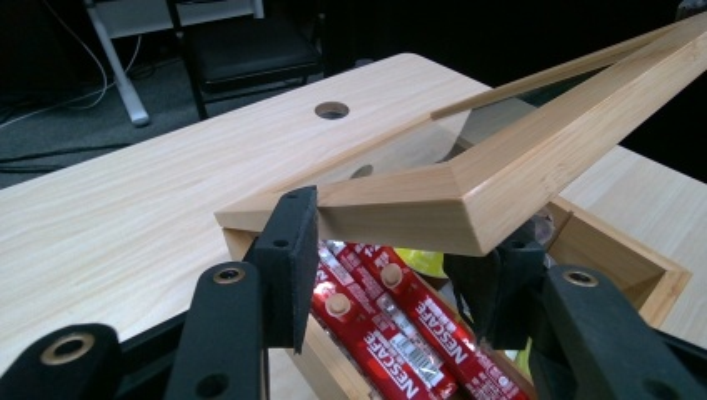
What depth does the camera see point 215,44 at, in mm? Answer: 1198
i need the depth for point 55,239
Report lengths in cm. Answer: 33.9
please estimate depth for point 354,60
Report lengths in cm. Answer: 165.0
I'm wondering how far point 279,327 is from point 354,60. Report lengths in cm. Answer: 170.8
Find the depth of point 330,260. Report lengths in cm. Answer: 24.5
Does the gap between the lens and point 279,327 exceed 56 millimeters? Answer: yes
